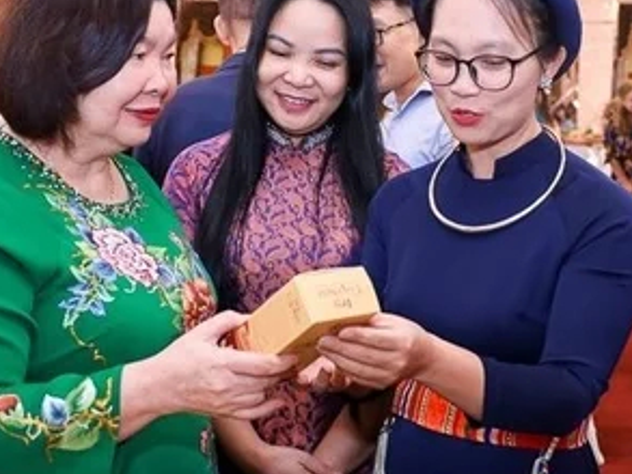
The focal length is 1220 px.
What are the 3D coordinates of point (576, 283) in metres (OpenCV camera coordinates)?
(0.36, 0.06, 1.66)

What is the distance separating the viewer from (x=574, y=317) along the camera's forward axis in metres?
1.64

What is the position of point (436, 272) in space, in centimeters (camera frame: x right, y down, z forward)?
(17, 5, 174)

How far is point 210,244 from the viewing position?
2.16 meters

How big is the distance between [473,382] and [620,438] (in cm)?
419

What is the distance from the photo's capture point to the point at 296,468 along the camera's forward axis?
6.56 ft

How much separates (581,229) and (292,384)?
25.3 inches

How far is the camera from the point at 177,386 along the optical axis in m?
1.45

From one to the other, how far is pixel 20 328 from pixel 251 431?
64cm

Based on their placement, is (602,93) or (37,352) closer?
(37,352)

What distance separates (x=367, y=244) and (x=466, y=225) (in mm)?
238

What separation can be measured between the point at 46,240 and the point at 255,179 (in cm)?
72

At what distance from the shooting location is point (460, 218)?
1.76 meters

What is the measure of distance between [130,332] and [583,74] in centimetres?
1775

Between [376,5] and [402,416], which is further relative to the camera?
[376,5]

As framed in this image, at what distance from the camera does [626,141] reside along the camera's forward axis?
32.6 ft

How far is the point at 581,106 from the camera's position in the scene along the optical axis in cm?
1890

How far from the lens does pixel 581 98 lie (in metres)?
18.7

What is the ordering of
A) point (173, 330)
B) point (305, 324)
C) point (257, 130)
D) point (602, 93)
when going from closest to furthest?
point (305, 324), point (173, 330), point (257, 130), point (602, 93)

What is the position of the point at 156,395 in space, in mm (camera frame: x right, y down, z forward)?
(-187, 187, 1453)

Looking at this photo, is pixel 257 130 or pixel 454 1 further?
pixel 257 130

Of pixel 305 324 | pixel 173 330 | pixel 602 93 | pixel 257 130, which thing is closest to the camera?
pixel 305 324

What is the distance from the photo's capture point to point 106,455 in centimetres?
148
